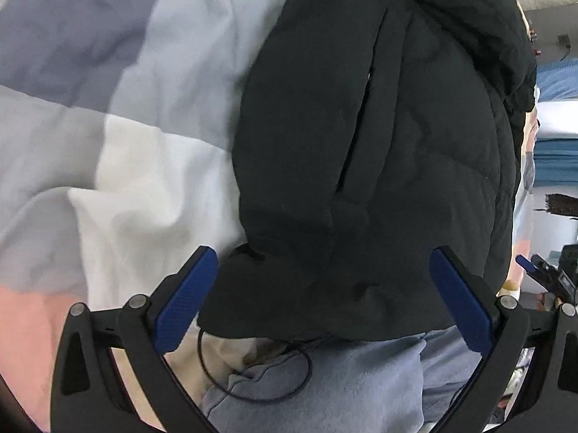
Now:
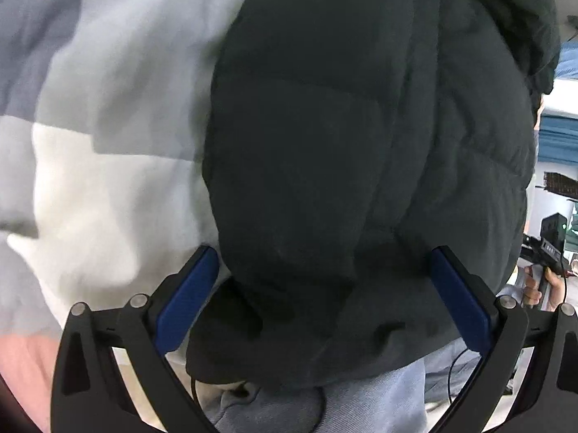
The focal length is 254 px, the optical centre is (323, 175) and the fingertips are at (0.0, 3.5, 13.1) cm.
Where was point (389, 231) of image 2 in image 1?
[361, 206]
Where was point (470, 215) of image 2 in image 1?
[431, 198]
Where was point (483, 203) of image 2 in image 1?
[444, 191]
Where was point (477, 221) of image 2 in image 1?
[439, 204]
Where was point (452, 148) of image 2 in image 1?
[411, 148]
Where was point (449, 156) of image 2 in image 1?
[408, 154]
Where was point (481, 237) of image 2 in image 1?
[443, 216]
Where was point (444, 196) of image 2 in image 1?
[405, 185]
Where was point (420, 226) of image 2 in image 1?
[386, 206]
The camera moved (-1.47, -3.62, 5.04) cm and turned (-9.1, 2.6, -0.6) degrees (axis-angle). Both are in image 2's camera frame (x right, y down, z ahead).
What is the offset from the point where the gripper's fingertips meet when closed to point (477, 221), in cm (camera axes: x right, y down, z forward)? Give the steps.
Match in image 1: (439, 204)
Lens distortion: too large to triangulate
Depth by eye ≈ 12.5 cm
Right of the camera ≈ 8.9 cm
Down from the camera ≈ 2.7 cm
From the fingertips = (right, down, depth) - fingertips = (8.9, 2.7, 12.5) - (0.0, 3.5, 13.1) = (8.9, -0.8, -0.6) cm
Would the fingertips close on that exact spot? no
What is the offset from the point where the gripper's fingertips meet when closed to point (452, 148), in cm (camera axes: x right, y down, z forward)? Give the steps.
Match in image 1: (411, 148)
Lens distortion: too large to triangulate
Depth by eye ≈ 12.0 cm
Right of the camera ≈ 6.8 cm
Down from the camera ≈ -1.4 cm
From the fingertips = (right, down, depth) - fingertips = (6.8, -1.4, 12.0) - (0.0, 3.5, 13.1) = (6.8, -4.9, -1.1) cm
Would the fingertips close on that exact spot? no
